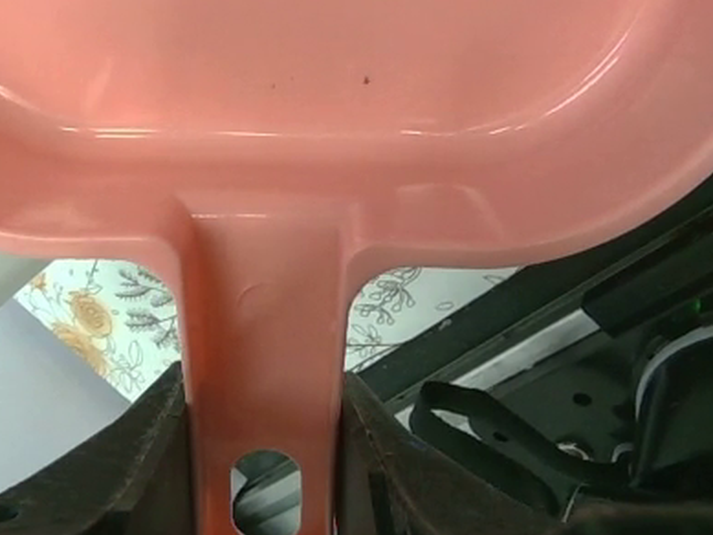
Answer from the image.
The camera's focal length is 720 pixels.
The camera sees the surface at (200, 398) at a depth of 11.7 cm.
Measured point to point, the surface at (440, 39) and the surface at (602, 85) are 2.7 cm apart.
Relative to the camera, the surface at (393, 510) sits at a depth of 7.7 cm.
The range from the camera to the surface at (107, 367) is 38.9 cm.
